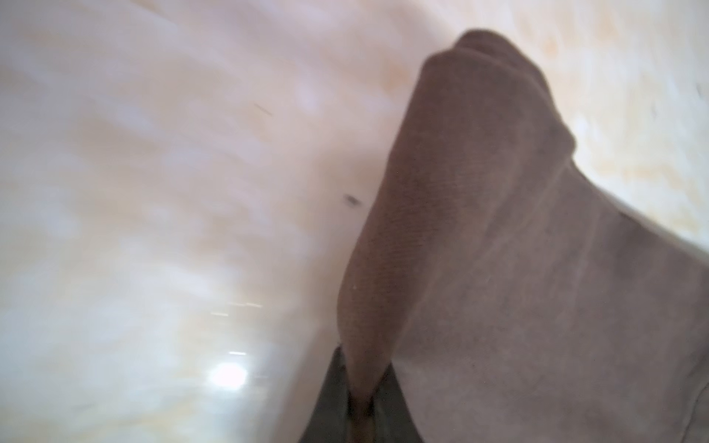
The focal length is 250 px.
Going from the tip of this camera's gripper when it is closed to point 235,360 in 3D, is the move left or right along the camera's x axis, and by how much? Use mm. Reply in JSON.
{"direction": "left", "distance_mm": 67}

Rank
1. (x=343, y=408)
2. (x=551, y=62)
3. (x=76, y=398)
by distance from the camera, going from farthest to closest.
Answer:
(x=551, y=62)
(x=76, y=398)
(x=343, y=408)

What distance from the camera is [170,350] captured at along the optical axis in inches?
5.09

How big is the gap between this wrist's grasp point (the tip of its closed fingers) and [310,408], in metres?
0.073

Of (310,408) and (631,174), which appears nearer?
(310,408)

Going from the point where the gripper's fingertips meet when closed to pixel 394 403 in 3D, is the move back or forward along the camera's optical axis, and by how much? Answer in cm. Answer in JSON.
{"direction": "back", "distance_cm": 3.0}

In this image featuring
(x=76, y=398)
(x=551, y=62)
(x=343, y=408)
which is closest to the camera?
(x=343, y=408)

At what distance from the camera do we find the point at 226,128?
0.134m

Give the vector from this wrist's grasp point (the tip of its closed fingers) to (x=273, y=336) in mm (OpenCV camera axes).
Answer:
(-47, 11, 43)

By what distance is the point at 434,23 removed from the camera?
0.509 feet

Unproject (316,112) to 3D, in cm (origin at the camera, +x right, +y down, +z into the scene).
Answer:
(-2.4, -5.7, 14.2)

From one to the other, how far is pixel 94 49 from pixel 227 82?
0.063m

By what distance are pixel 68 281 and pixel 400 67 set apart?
20.5 centimetres

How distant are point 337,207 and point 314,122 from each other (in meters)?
0.048

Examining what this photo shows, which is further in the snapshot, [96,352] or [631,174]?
[631,174]

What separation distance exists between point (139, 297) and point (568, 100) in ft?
0.938

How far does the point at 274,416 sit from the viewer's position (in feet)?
0.454

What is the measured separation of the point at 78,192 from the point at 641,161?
0.354m

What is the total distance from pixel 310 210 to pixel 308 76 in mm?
71

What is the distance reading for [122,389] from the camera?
125 mm

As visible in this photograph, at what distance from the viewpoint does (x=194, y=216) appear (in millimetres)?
131

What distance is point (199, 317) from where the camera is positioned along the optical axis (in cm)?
13.2

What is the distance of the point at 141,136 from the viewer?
0.418 ft

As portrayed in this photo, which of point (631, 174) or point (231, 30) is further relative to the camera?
point (631, 174)

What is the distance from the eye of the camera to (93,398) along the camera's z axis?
0.123 meters

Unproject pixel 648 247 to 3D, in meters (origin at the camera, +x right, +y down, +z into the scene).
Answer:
(0.196, 0.018, 0.167)

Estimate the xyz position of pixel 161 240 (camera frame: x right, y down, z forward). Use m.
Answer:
(-0.102, 0.011, 0.129)
